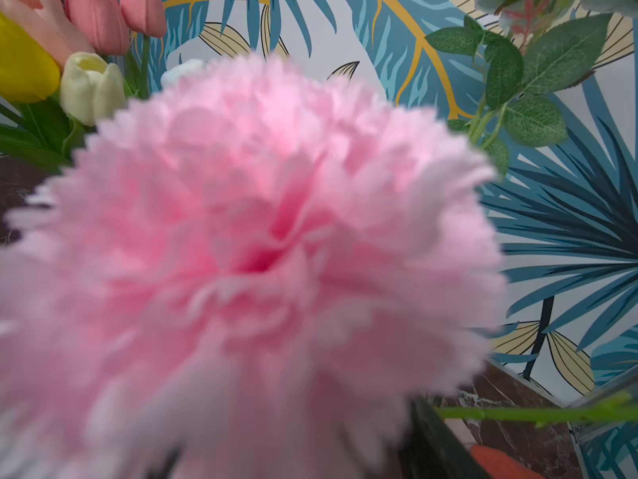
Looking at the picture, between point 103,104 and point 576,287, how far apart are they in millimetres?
650

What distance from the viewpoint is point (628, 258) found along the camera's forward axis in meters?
0.414

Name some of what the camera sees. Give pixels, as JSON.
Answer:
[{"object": "bloom", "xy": [246, 270]}]

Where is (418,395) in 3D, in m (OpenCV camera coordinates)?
(0.023, 0.034, 0.063)

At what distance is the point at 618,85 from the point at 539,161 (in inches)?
4.29

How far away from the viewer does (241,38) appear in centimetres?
52.9

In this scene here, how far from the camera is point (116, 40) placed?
19.9 cm

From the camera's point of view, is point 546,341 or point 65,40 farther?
point 546,341

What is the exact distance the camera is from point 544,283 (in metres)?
0.472

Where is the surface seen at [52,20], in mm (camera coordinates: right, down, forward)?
(-163, -124, 157)

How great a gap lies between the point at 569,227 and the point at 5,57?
0.633m

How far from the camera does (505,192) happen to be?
0.448 metres

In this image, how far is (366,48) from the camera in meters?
0.450

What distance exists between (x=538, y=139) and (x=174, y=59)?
72.6 centimetres

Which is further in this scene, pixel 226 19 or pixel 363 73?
pixel 226 19

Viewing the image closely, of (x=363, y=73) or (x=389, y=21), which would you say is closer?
(x=389, y=21)

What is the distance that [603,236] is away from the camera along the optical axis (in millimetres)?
416

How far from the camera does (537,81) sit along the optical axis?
0.621ft
